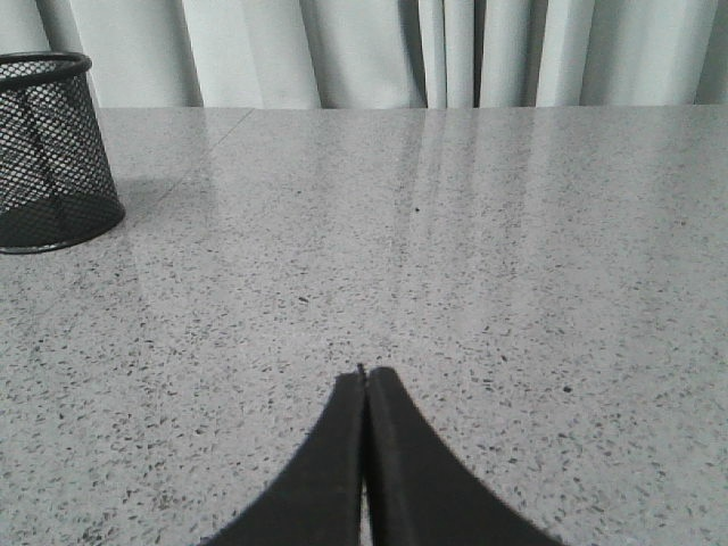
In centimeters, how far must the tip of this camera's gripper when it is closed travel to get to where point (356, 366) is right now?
11.5

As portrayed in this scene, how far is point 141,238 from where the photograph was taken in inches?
13.37

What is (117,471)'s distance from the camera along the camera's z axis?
0.621 ft

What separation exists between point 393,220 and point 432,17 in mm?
298

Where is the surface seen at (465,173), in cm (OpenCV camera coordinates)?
(7.3, -6.6, 41.8)

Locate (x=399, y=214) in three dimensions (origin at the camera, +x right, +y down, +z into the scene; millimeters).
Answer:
(20, -30, 360)

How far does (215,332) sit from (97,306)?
0.223ft

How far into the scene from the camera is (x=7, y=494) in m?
0.182

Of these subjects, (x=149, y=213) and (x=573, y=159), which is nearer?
(x=149, y=213)

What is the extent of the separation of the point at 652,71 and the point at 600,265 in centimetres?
36.4

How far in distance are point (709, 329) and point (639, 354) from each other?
40 millimetres

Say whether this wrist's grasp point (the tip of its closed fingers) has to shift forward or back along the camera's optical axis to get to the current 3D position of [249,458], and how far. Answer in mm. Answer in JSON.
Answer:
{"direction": "forward", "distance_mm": 75}

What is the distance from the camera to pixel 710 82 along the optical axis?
0.572m

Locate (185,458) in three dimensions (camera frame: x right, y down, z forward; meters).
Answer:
(-0.063, 0.068, 0.193)

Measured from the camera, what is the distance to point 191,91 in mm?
627

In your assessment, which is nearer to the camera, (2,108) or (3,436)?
(3,436)

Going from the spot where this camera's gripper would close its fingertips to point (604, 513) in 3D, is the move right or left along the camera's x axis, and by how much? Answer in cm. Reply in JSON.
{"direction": "right", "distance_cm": 7.1}

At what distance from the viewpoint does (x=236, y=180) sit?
0.421 m

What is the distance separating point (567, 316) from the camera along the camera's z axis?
0.844 ft

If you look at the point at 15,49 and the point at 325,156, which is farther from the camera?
the point at 15,49

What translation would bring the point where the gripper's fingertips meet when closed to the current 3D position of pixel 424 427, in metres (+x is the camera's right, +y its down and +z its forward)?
(0.008, -0.006, -0.029)

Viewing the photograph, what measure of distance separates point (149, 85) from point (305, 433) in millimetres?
534

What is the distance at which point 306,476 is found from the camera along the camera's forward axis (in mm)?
76

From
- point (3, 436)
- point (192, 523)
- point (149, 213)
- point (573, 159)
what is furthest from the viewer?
point (573, 159)

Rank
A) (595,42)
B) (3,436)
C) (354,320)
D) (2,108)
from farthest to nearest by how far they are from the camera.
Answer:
(595,42) > (2,108) > (354,320) > (3,436)

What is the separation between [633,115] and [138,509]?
0.519 meters

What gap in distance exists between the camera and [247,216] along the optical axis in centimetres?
36.4
